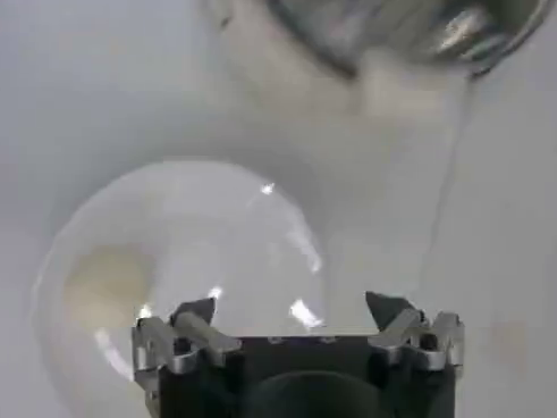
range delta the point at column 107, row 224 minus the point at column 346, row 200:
-12.7 cm
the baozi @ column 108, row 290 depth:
37.7 cm
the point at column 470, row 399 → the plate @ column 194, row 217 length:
40.6 cm
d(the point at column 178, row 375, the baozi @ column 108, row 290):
29.9 cm
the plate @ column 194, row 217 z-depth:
40.6 cm
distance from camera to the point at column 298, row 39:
29.2 cm
